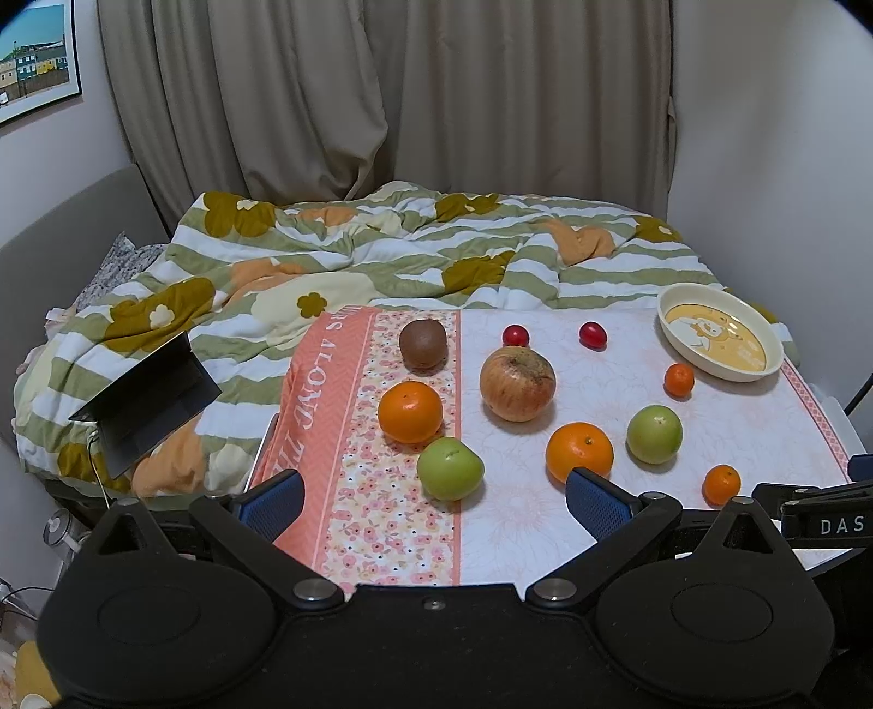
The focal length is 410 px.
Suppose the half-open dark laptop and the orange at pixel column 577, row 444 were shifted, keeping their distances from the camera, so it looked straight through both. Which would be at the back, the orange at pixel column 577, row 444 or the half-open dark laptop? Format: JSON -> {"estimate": "the half-open dark laptop"}
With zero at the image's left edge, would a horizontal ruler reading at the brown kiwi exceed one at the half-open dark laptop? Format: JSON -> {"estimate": "yes"}
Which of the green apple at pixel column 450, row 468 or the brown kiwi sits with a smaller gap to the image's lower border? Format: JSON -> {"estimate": "the green apple"}
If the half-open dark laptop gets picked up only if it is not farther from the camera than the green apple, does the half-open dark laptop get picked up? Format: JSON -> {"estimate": "no"}
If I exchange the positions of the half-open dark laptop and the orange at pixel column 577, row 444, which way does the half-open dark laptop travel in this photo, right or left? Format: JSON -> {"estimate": "right"}
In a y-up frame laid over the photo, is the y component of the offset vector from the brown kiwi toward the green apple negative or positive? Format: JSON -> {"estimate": "negative"}
